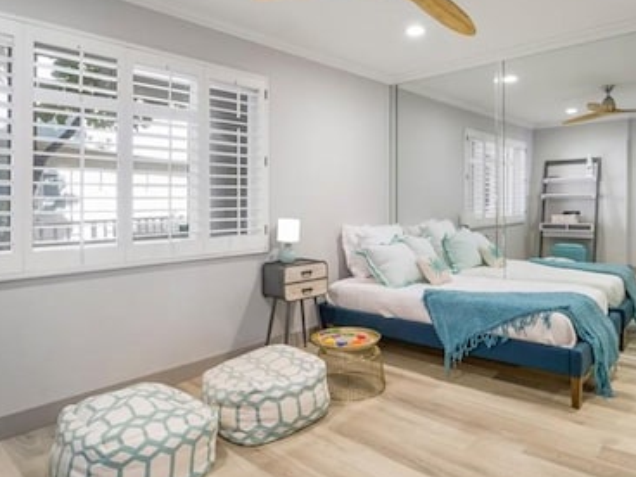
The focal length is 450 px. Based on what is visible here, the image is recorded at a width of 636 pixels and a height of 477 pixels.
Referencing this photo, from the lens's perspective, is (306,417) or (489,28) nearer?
(306,417)

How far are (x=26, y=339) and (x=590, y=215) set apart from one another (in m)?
4.35

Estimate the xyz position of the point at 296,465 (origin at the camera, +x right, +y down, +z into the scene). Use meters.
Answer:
(-0.09, 1.11, 2.34)

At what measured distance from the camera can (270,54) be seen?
3889 mm

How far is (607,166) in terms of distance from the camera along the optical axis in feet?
12.4

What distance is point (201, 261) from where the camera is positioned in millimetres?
3514

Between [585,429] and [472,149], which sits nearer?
[585,429]

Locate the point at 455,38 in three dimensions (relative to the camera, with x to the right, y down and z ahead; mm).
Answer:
(1226, -1776, 3798)

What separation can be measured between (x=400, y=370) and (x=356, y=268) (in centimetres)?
109

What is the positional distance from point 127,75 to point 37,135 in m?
0.69

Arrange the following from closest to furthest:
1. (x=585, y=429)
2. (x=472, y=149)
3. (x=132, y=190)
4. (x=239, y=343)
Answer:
(x=585, y=429) < (x=132, y=190) < (x=239, y=343) < (x=472, y=149)

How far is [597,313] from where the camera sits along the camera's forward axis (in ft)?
9.87

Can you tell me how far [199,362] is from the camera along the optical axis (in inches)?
138

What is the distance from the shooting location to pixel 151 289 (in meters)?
3.25

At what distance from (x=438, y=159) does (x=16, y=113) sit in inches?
145

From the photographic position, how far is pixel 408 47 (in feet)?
13.4

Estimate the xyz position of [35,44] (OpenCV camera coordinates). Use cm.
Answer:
(-164, -115, 267)

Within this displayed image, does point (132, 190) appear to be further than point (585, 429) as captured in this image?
Yes

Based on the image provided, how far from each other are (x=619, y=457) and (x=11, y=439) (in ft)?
10.6

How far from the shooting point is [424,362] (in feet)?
12.3

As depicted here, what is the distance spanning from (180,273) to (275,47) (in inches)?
82.8

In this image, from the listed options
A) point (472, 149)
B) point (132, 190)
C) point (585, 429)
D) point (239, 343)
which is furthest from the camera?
point (472, 149)

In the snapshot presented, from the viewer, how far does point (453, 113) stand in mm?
4634
